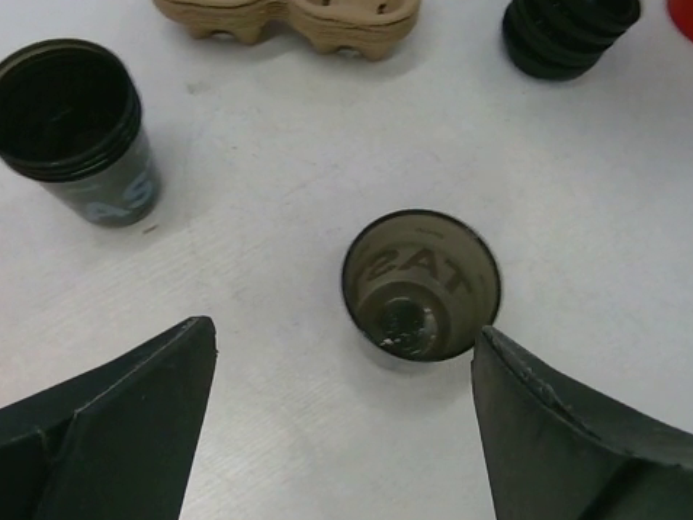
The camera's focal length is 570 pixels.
The camera sees the spot at (x=551, y=116) at a depth of 46.9cm.
From the lens, the spot at (x=147, y=42) is about 48.8cm away.
Of the spot at (x=424, y=471) and the spot at (x=188, y=15), the camera is farther from the spot at (x=188, y=15).
In camera coordinates, the spot at (x=690, y=310) has a depth of 40.6cm.
